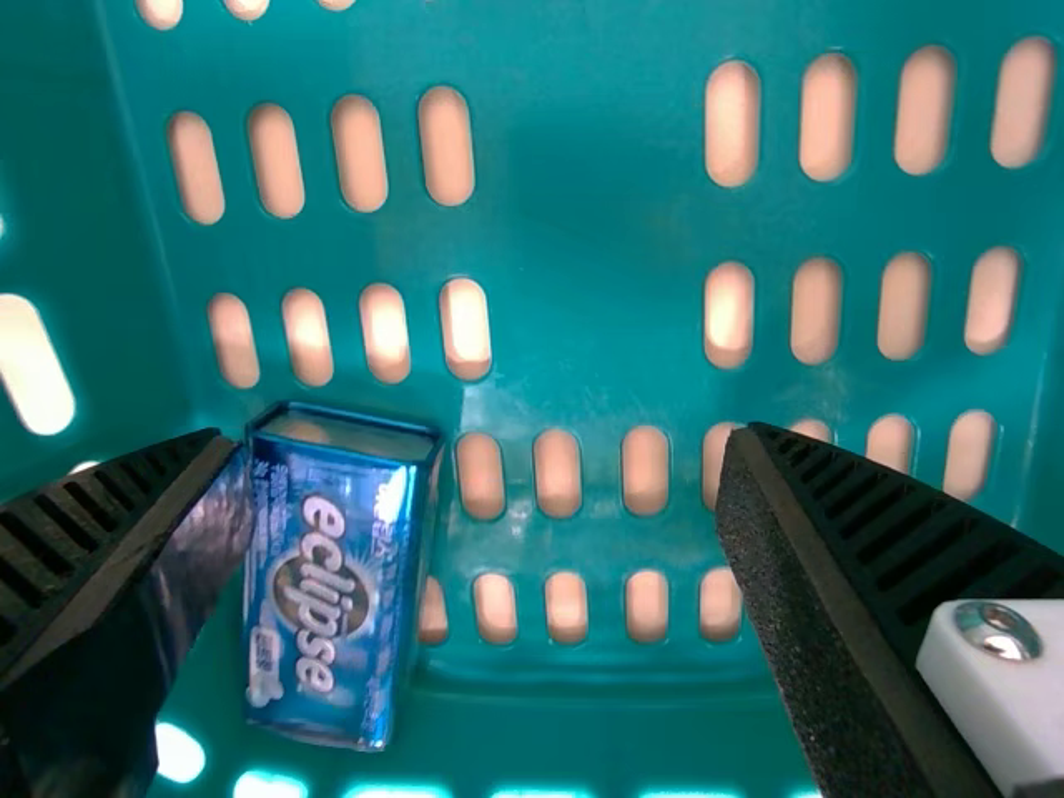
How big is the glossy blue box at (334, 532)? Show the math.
Real span ≈ 7.9 cm
Edge pixels: (313, 742), (347, 415)
Span in the image = √((347 - 313)² + (742 - 415)²) = 329 px
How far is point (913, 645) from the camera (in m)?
0.07
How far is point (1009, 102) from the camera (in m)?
0.12
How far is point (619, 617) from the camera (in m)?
0.16
